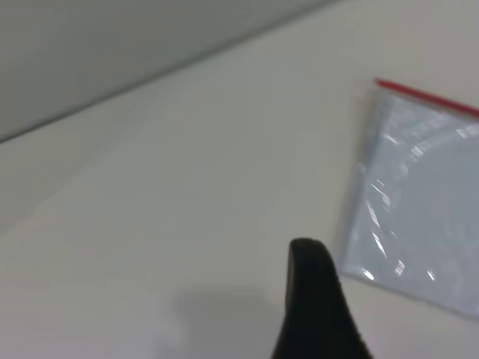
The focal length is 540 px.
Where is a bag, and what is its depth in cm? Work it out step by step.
Position in the image: (427, 199)
Endpoints: (407, 296), (457, 102)
Size in pixels = sqrt((457 - 407)^2 + (296 - 102)^2) = 200 px
Actual size: about 23.3 cm
Distance = focal length * actual size / size in pixels = 540 * 23.3 / 200 = 62.9 cm
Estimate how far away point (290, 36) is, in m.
0.688
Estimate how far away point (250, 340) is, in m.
0.592
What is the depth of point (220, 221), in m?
0.630
